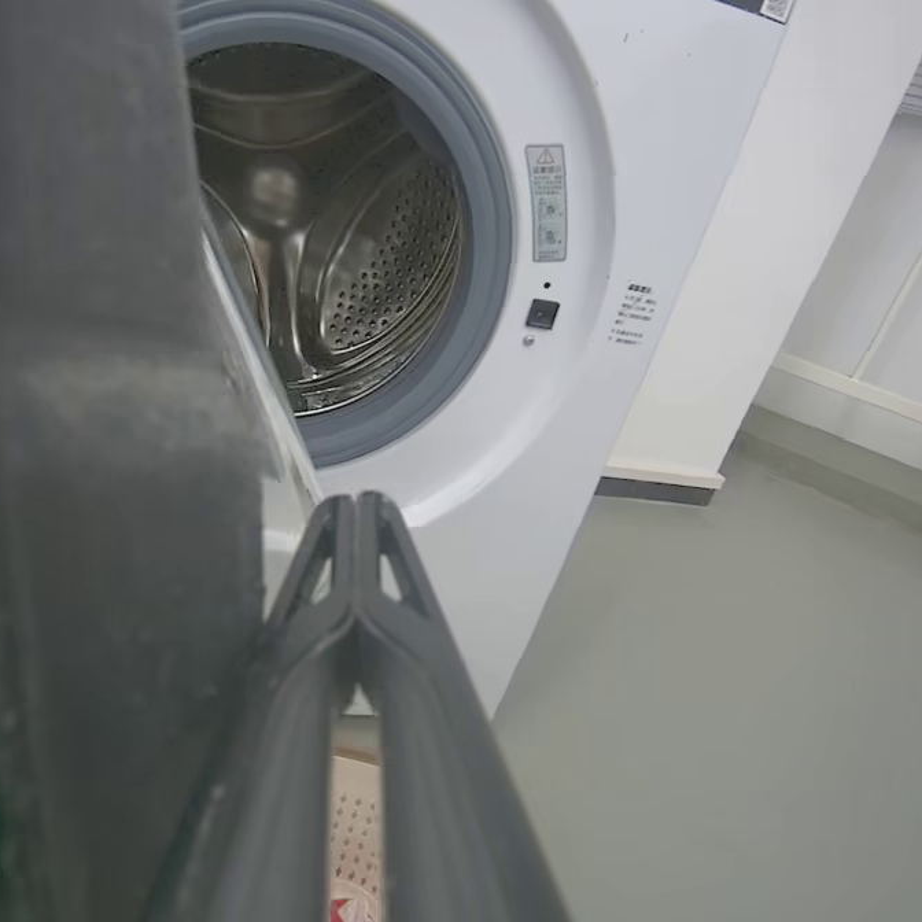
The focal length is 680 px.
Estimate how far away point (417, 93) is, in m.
0.437
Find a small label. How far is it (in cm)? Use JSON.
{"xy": [542, 152], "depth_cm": 46.9}
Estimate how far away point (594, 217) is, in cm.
49.2
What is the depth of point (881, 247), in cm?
160.6
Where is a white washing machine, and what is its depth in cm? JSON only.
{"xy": [468, 152], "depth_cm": 46.1}
